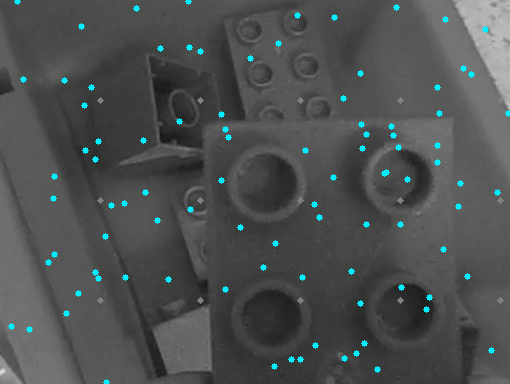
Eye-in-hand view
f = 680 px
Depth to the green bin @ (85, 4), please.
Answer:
Around 19.1 cm.
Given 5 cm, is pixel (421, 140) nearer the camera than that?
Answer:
No.
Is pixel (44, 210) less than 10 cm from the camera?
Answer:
No.
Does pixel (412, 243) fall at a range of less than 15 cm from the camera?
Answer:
Yes.
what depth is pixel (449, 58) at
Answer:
Around 17.4 cm.
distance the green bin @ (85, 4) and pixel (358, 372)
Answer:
Around 14.4 cm.
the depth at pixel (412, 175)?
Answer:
Around 8.2 cm.
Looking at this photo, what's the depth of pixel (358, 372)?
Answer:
Around 8.2 cm.
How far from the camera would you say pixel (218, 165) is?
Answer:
Around 8.3 cm.
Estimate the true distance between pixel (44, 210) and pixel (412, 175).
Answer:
Around 10.1 cm.
